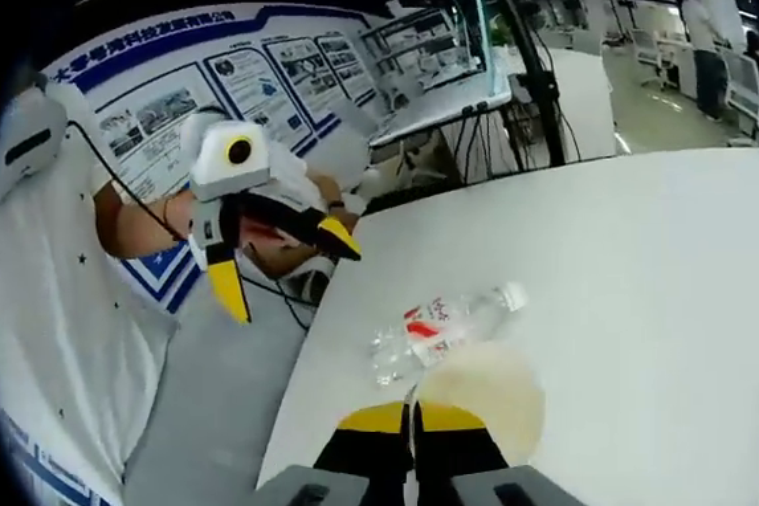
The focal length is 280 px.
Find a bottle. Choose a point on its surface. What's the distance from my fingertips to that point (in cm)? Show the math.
Where the fingertips would meet: pixel (428, 387), depth ≈ 12.8 cm
Bottle: pixel (409, 346), depth ≈ 25.2 cm
Ahead = object depth - fingertip depth = 25.2 - 12.8 = 12.4 cm
Right of the fingertips ≈ -0.7 cm
Down from the fingertips ≈ 1.2 cm
Total distance = √(ahead² + right² + down²) = √(12.4² + (-0.7)² + 1.2²) = 12.5 cm
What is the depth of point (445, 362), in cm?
11.8
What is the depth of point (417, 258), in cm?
41.1
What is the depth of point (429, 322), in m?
0.253
